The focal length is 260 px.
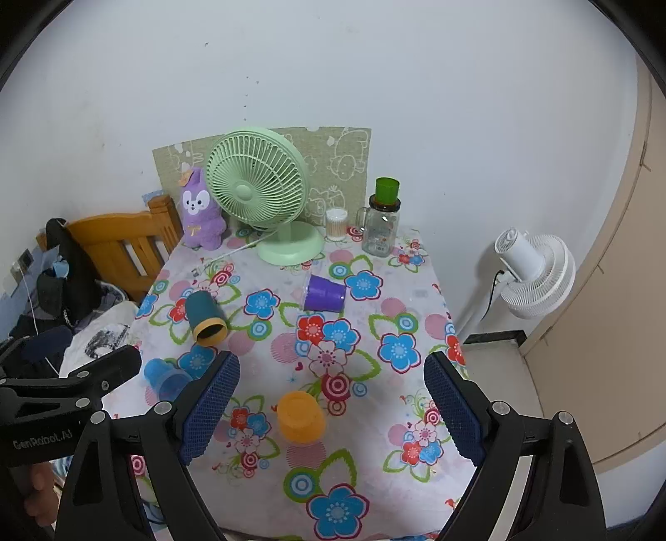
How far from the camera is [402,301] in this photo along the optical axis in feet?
1.733

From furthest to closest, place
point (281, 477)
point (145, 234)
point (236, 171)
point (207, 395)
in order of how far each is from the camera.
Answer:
point (145, 234)
point (236, 171)
point (281, 477)
point (207, 395)

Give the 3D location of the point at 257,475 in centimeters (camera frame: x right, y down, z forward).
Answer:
(-10.8, 28.0, 28.8)

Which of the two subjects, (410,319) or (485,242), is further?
(485,242)

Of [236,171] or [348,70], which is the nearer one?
[236,171]

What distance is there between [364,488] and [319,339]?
0.900 ft

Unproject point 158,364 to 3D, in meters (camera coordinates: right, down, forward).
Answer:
(-0.294, 0.136, 0.351)

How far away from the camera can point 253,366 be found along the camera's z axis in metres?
0.422

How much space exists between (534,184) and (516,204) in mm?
101

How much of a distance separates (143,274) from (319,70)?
95.0 centimetres

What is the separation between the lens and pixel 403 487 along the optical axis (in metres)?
0.276

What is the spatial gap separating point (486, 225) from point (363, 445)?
2.442 ft

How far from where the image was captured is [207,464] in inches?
11.43

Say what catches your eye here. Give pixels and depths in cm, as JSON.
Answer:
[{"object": "white fan", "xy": [533, 274], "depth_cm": 58.4}, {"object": "orange cup", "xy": [300, 417], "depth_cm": 28.8}, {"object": "blue cup", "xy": [165, 378], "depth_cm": 31.7}, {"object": "purple cup", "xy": [324, 293], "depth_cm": 47.0}]

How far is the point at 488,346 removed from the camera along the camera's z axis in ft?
4.107

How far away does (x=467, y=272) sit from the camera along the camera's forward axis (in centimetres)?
86.4

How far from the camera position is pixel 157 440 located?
0.053 m

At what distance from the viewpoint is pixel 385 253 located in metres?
0.616
